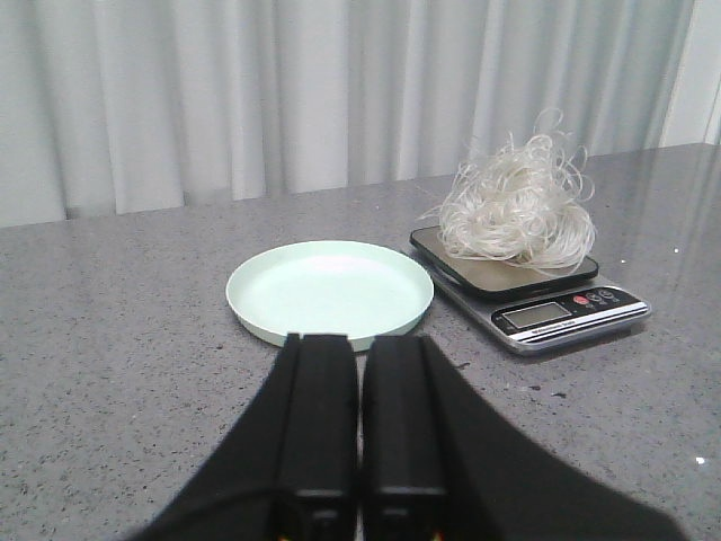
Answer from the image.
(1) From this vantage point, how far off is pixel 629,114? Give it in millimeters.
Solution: 1028
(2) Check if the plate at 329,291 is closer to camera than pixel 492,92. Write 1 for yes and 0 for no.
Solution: 1
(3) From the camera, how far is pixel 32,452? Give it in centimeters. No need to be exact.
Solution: 34
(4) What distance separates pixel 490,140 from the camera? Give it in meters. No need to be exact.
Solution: 0.91
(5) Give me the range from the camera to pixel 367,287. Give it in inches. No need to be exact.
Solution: 20
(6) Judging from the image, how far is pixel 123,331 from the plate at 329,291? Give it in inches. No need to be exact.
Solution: 7
